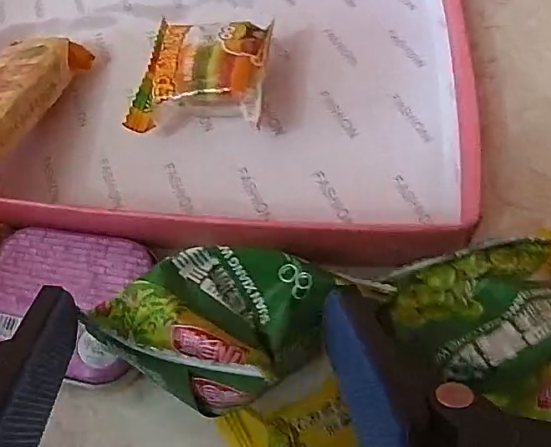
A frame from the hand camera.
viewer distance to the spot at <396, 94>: 0.185 m
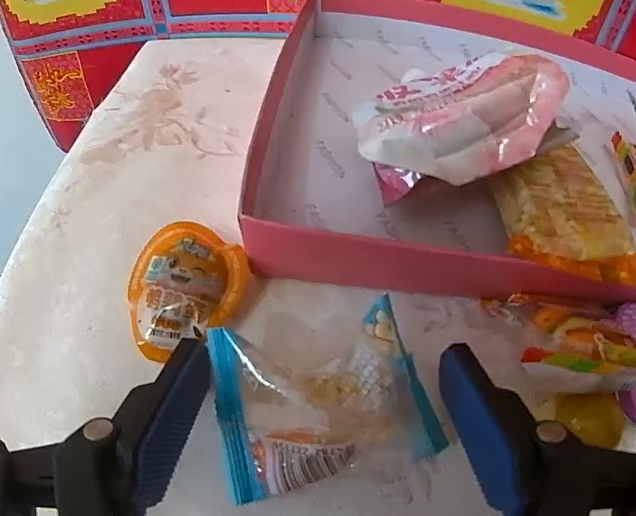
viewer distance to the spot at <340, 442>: 0.092 m
